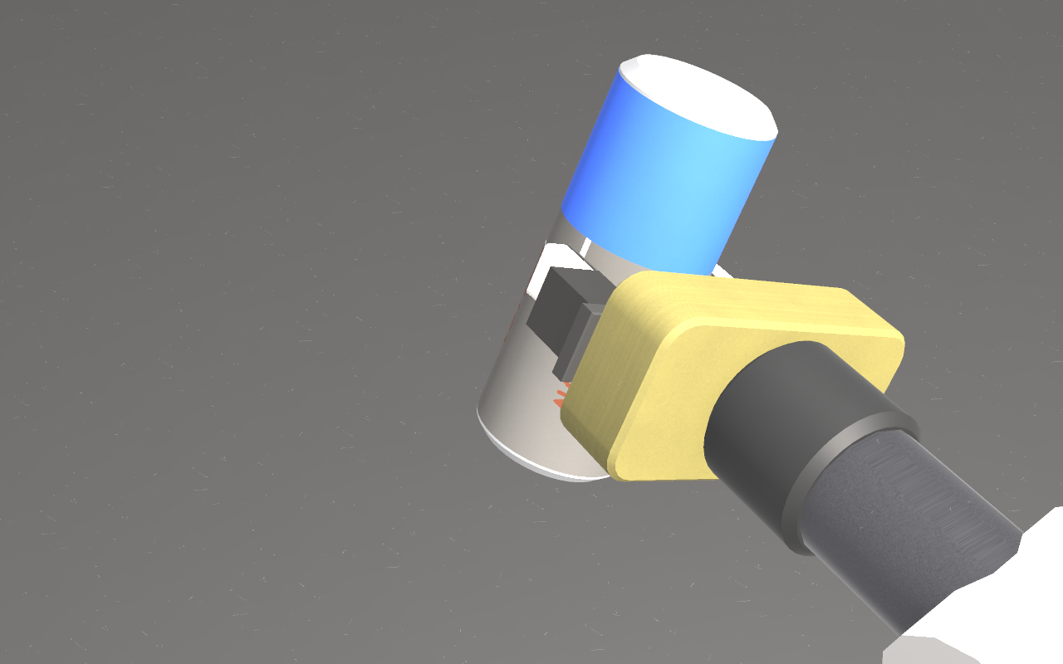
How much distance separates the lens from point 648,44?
2.105 meters

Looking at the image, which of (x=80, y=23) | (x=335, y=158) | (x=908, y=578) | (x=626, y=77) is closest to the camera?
(x=908, y=578)

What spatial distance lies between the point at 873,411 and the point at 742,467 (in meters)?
0.039

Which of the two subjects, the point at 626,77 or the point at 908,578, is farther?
the point at 626,77

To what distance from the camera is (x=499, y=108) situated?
6.612 ft

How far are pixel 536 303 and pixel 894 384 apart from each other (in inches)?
52.33

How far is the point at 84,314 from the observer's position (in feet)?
5.826

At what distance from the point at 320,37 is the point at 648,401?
67.99 inches

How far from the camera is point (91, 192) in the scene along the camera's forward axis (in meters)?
1.897

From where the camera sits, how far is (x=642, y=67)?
487 millimetres

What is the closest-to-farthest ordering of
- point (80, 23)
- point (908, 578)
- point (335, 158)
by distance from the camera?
point (908, 578), point (335, 158), point (80, 23)

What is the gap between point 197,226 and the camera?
6.127 feet

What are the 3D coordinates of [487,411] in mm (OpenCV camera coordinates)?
(-15, 26, 532)

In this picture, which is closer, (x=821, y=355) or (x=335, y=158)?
(x=821, y=355)

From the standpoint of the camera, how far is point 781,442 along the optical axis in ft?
1.424

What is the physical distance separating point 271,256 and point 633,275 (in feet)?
4.696

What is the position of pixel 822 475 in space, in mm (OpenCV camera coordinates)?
(77, 38, 427)

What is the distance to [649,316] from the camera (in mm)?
438

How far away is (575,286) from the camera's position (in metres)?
0.469

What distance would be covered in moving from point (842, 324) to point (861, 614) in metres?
1.146

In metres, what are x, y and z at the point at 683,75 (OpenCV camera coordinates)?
(0.047, -0.080, 0.499)

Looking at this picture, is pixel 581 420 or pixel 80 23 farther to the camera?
pixel 80 23

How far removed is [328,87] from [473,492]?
64.3cm
